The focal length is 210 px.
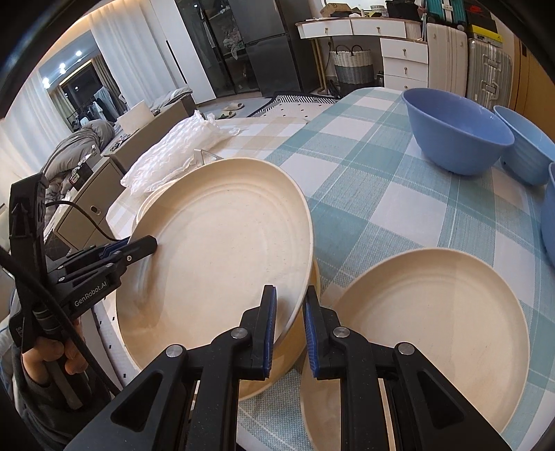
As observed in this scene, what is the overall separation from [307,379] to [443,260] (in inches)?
6.05

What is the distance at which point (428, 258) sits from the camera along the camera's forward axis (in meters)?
0.161

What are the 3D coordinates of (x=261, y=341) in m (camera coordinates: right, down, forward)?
(-0.010, 0.038, 0.073)

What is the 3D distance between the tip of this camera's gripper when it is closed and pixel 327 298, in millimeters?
79

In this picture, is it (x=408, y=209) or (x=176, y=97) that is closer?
(x=408, y=209)

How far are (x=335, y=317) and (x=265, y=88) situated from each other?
2706 mm

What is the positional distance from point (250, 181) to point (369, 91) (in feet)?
1.469

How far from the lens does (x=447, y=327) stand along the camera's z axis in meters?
0.136

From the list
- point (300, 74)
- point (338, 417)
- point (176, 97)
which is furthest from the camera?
point (300, 74)

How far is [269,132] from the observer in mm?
578

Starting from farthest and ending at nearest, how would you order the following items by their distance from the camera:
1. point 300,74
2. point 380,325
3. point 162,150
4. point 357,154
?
1. point 300,74
2. point 162,150
3. point 357,154
4. point 380,325

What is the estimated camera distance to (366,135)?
0.311 m

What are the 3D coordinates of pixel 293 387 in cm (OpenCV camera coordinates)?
(0.5, 12.9, 15.4)

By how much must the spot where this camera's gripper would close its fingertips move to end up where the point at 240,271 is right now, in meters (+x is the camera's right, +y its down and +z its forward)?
(-0.035, -0.013, 0.021)

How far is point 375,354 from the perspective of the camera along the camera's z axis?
6.6cm

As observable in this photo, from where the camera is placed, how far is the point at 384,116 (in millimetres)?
332

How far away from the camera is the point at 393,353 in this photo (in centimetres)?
6.4

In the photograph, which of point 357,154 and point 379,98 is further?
point 379,98

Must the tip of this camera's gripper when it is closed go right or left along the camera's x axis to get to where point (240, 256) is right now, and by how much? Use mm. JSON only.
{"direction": "left", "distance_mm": 36}

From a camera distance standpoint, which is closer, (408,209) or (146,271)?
(146,271)

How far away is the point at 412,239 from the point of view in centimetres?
20.7

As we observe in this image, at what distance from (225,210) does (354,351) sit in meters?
0.151

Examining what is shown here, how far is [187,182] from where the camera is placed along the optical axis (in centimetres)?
19.1

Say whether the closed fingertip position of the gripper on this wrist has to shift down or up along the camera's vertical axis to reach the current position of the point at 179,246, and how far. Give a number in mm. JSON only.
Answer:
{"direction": "up", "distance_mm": 30}

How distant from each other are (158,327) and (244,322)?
12.4 centimetres

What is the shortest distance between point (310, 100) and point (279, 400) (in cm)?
217.5

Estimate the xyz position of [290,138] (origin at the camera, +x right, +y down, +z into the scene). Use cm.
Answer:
(0.5, -18.0, 35.3)
